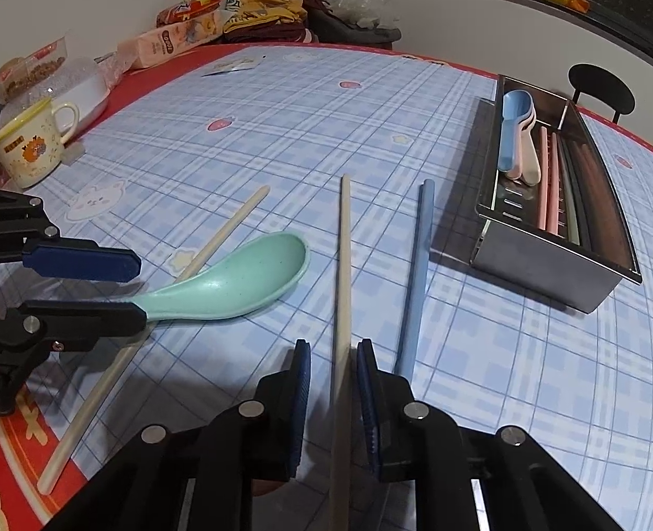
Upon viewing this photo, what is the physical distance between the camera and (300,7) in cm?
75.8

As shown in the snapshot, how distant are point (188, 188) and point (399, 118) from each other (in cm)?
19.8

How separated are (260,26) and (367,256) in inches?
31.76

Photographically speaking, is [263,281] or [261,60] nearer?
[263,281]

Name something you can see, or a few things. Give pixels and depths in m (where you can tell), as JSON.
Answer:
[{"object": "blue chopstick", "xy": [415, 274], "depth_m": 0.155}, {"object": "beige chopstick", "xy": [343, 284], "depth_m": 0.157}, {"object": "steel utensil tray", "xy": [611, 258]}, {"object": "yellow-rimmed mug", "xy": [28, 145]}]

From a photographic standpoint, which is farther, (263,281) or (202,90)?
(202,90)

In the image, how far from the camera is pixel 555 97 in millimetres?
261

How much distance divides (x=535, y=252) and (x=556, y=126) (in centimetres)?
28.0

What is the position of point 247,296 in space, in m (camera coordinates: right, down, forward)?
(-0.037, 0.015, 0.148)

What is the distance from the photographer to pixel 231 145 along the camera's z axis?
254 millimetres

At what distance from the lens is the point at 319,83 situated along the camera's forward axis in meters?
0.347

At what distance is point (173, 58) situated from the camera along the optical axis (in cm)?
57.5

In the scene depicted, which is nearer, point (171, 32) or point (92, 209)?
point (92, 209)

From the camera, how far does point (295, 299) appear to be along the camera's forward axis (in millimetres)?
153

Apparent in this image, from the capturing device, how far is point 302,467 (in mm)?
104

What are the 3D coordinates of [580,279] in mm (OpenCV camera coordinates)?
(126, 7, 123)

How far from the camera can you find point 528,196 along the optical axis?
199 mm

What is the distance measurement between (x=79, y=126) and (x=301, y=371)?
46.2cm
